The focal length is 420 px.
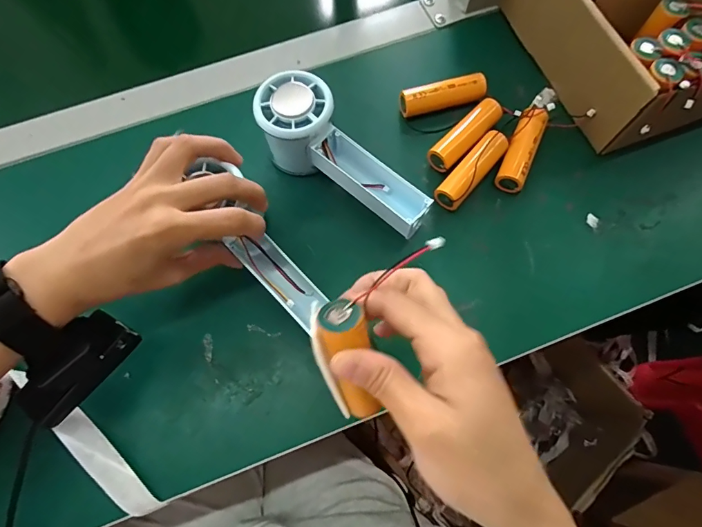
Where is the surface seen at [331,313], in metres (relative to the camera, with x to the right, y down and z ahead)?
(-0.009, 0.023, 0.188)

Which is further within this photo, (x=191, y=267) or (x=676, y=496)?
(x=676, y=496)

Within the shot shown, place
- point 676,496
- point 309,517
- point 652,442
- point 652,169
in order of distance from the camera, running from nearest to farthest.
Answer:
point 652,169
point 309,517
point 676,496
point 652,442

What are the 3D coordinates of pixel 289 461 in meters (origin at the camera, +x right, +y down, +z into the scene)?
(-0.073, 0.237, 0.493)

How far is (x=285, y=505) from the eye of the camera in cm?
44.1

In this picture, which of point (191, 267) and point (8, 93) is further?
point (8, 93)

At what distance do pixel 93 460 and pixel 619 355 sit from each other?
1.069 metres

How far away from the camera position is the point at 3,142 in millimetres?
349

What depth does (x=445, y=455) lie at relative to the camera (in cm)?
16.1

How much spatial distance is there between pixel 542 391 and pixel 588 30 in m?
0.670

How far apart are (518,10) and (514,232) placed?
0.209 meters

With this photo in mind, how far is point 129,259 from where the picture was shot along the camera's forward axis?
226mm

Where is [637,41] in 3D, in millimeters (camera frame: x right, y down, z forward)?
(203, -157, 299)

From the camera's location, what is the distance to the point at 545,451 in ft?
2.476

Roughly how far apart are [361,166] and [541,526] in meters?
0.254

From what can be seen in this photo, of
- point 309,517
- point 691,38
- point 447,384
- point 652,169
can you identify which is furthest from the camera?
point 309,517

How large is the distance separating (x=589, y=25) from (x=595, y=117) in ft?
0.221

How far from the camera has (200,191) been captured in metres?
0.241

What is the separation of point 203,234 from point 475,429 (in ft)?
0.563

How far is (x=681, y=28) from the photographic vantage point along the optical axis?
1.006ft

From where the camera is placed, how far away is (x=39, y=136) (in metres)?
0.351

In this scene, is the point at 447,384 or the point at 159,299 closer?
the point at 447,384

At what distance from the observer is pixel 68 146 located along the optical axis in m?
0.361
